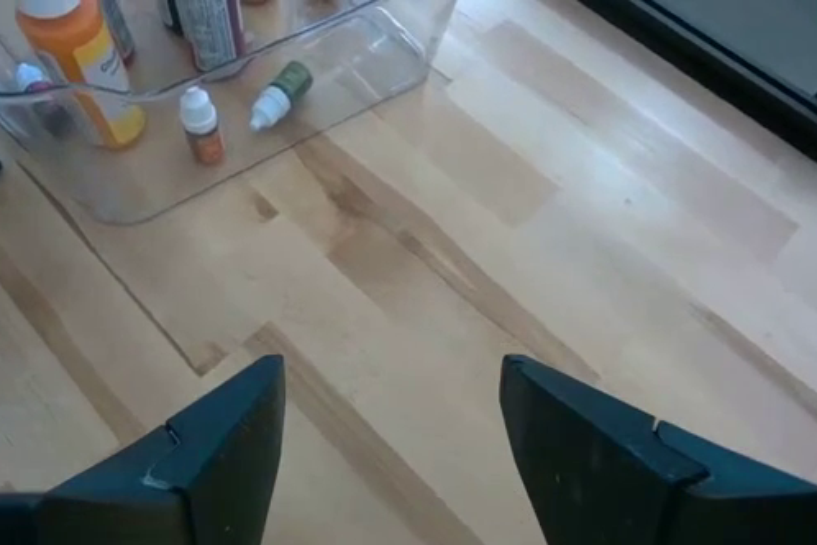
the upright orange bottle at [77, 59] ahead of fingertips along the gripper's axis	0.171 m
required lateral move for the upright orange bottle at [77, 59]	left
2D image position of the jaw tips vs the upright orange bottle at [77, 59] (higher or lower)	lower
